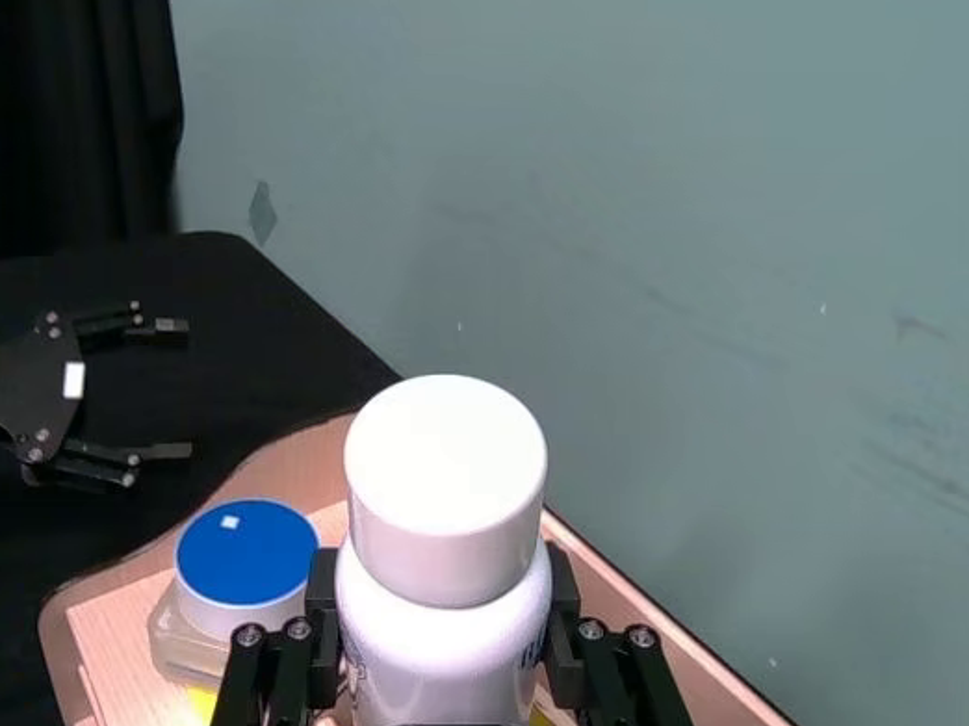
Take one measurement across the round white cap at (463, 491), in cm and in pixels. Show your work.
True size ~ 3.1 cm
Opposite edges: (349, 491), (542, 491)
Apparent size = 542 - 349 = 193 px
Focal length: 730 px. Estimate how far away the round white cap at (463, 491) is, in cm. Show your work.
Distance = focal length * true size / apparent size = 730 * 3.1 / 193 = 11.7 cm
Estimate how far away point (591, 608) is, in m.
0.290
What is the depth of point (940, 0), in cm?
26.7
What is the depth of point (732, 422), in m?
0.384
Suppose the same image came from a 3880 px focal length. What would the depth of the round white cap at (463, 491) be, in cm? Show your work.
Distance = focal length * true size / apparent size = 3880 * 3.1 / 193 = 62.3 cm
